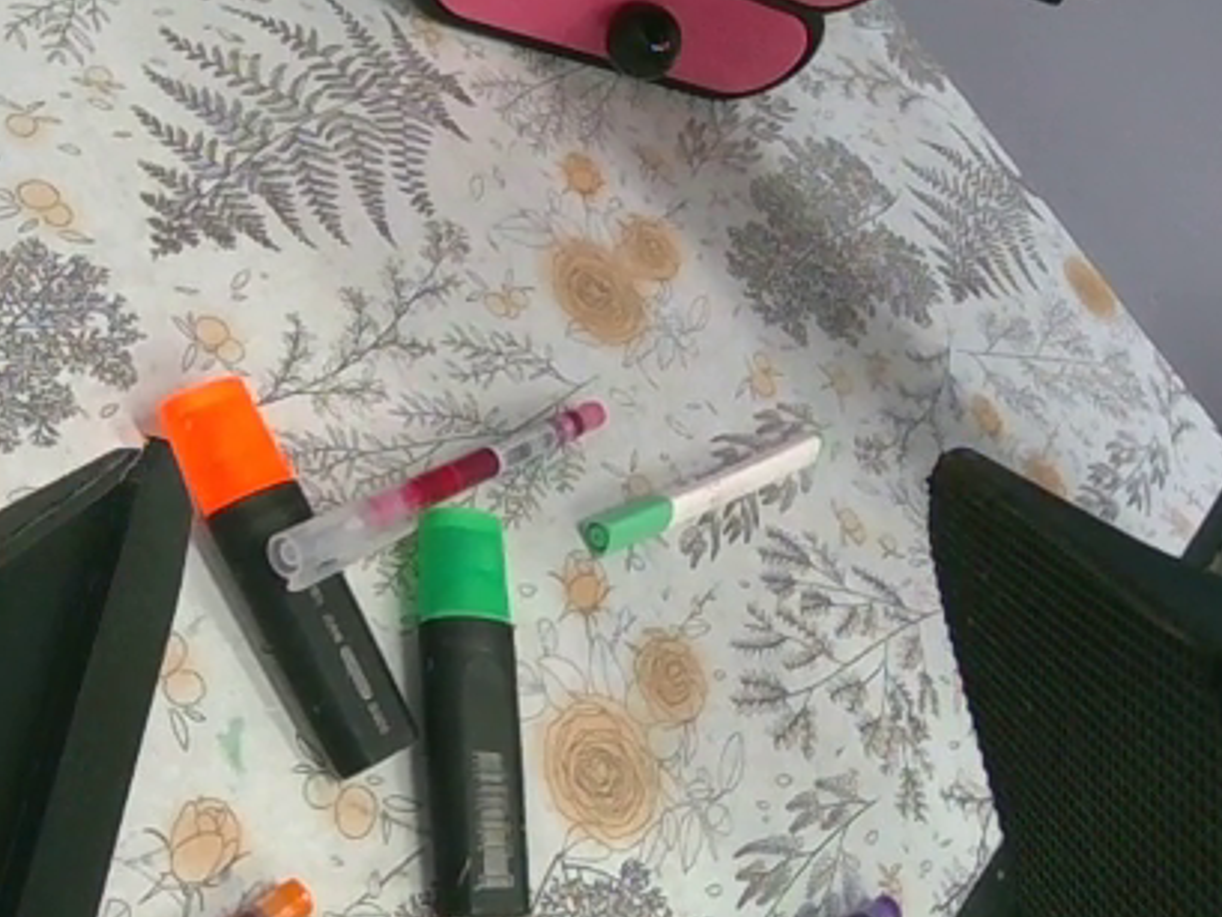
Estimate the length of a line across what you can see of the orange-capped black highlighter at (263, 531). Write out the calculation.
Real size ~ 10.5 cm
Endpoints: (195, 388), (375, 766)
Size in pixels = sqrt((375 - 195)**2 + (766 - 388)**2) = 419 px
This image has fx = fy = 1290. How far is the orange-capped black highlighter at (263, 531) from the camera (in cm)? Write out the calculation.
Distance = focal length * real size / size in pixels = 1290 * 10.5 / 419 = 32.3 cm
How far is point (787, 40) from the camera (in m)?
0.546
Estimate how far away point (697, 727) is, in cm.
38.7
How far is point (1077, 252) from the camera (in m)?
0.725
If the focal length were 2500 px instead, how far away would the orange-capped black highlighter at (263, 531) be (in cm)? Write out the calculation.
Distance = focal length * real size / size in pixels = 2500 * 10.5 / 419 = 62.6 cm
